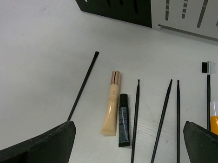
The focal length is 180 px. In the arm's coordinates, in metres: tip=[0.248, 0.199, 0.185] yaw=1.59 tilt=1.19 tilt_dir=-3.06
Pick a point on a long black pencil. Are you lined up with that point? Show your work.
Long black pencil: pixel (83, 85)
Going straight down, the gripper lands at: (146, 144)
Offset right in the picture ≈ -0.125 m
Offset up in the picture ≈ 0.121 m
Picture right, in the arm's axes = (cos(yaw), sin(yaw)) = (cos(1.59), sin(1.59)) = (-0.019, 1.000)
Picture up, in the arm's axes = (-sin(yaw), cos(yaw)) = (-1.000, -0.019)
Move = offset right × picture right + offset up × picture up = -0.125 × (-0.019, 1.000) + 0.121 × (-1.000, -0.019) = (-0.119, -0.127) m
New position = tip + move = (0.248, 0.199) + (-0.119, -0.127) = (0.129, 0.072) m
Length of the move = √((-0.119)² + (-0.127)²) = 0.174 m
Lined up (within 0.02 m)? 0.174 ≥ 0.02, so no
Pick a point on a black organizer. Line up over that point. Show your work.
Black organizer: pixel (115, 3)
Going straight down, the gripper lands at: (146, 144)
Offset right in the picture ≈ -0.048 m
Offset up in the picture ≈ 0.278 m
Picture right, in the arm's axes = (cos(yaw), sin(yaw)) = (cos(1.59), sin(1.59)) = (-0.019, 1.000)
Picture up, in the arm's axes = (-sin(yaw), cos(yaw)) = (-1.000, -0.019)
Move = offset right × picture right + offset up × picture up = -0.048 × (-0.019, 1.000) + 0.278 × (-1.000, -0.019) = (-0.277, -0.053) m
New position = tip + move = (0.248, 0.199) + (-0.277, -0.053) = (-0.029, 0.146) m
Length of the move = √((-0.277)² + (-0.053)²) = 0.282 m
Lined up already (within 0.02 m)? 0.282 ≥ 0.02, so no
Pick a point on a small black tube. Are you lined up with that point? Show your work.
Small black tube: pixel (123, 120)
Going straight down, the gripper lands at: (146, 144)
Offset right in the picture ≈ -0.037 m
Offset up in the picture ≈ 0.043 m
Picture right, in the arm's axes = (cos(yaw), sin(yaw)) = (cos(1.59), sin(1.59)) = (-0.019, 1.000)
Picture up, in the arm's axes = (-sin(yaw), cos(yaw)) = (-1.000, -0.019)
Move = offset right × picture right + offset up × picture up = -0.037 × (-0.019, 1.000) + 0.043 × (-1.000, -0.019) = (-0.042, -0.038) m
New position = tip + move = (0.248, 0.199) + (-0.042, -0.038) = (0.206, 0.161) m
Length of the move = √((-0.042)² + (-0.038)²) = 0.057 m
Lined up (within 0.02 m)? 0.057 ≥ 0.02, so no
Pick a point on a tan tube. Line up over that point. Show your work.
Tan tube: pixel (110, 105)
Going straight down, the gripper lands at: (146, 144)
Offset right in the picture ≈ -0.062 m
Offset up in the picture ≈ 0.072 m
Picture right, in the arm's axes = (cos(yaw), sin(yaw)) = (cos(1.59), sin(1.59)) = (-0.019, 1.000)
Picture up, in the arm's axes = (-sin(yaw), cos(yaw)) = (-1.000, -0.019)
Move = offset right × picture right + offset up × picture up = -0.062 × (-0.019, 1.000) + 0.072 × (-1.000, -0.019) = (-0.071, -0.063) m
New position = tip + move = (0.248, 0.199) + (-0.071, -0.063) = (0.177, 0.136) m
Length of the move = √((-0.071)² + (-0.063)²) = 0.095 m
Lined up already (within 0.02 m)? 0.095 ≥ 0.02, so no
